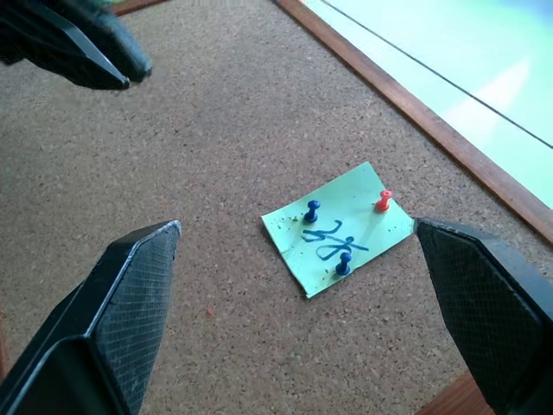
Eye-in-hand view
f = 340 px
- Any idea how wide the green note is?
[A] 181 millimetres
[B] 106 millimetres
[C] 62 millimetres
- [C] 62 millimetres
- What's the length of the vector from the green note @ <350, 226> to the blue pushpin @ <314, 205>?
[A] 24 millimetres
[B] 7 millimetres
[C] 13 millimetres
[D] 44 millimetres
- [A] 24 millimetres
